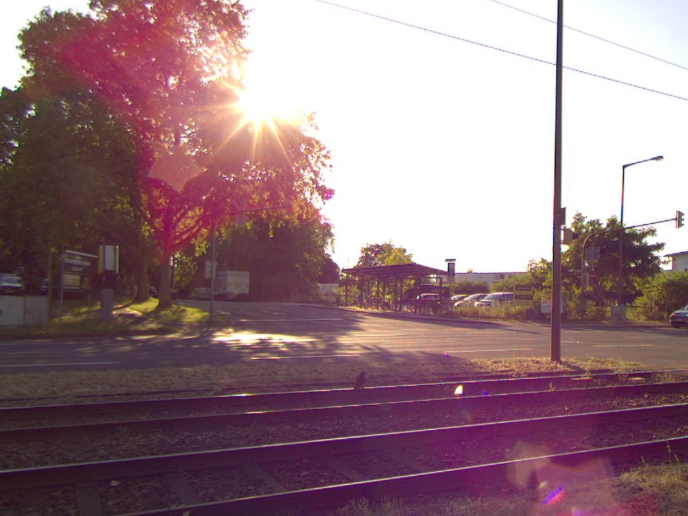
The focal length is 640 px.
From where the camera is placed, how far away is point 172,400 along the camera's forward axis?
8.92 m

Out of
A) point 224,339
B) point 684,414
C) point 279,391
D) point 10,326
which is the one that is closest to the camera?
point 684,414

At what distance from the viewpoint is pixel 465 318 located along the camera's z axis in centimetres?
3733

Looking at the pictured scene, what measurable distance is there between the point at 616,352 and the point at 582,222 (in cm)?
2851

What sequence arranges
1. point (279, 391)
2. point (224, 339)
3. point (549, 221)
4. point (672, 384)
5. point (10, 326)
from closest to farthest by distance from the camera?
point (279, 391), point (672, 384), point (549, 221), point (224, 339), point (10, 326)

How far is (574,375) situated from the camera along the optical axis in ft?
38.0

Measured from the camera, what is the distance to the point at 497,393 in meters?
9.49

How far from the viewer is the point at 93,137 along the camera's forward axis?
4130 cm

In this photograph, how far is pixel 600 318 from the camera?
128 feet

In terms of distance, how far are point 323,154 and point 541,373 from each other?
36.1m

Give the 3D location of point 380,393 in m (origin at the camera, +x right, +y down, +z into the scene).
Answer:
(0.61, 2.10, 10.16)

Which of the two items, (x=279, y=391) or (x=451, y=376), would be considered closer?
(x=279, y=391)

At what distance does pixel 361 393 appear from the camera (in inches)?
397

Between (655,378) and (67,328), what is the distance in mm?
21161

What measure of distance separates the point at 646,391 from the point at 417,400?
13.7 feet

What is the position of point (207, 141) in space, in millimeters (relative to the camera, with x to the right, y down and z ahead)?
(-7124, -5873, 34925)

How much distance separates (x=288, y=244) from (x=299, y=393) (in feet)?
211

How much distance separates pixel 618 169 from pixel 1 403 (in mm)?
39671

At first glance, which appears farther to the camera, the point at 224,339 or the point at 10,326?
the point at 10,326

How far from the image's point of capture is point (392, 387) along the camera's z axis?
10392mm

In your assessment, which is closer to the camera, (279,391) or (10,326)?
(279,391)

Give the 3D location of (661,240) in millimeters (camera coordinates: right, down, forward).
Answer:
(20885, -1127, 40421)

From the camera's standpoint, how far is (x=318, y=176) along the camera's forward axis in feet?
151
